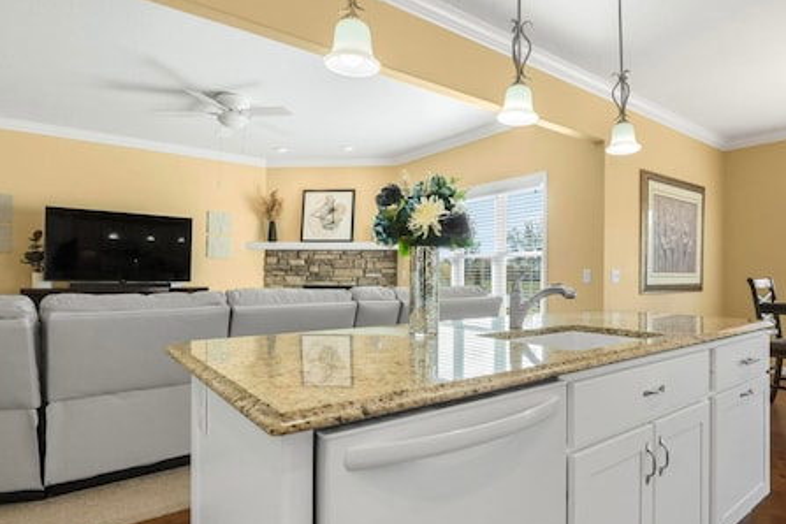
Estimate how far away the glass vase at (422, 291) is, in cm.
158.2
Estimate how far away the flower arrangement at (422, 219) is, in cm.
158.4
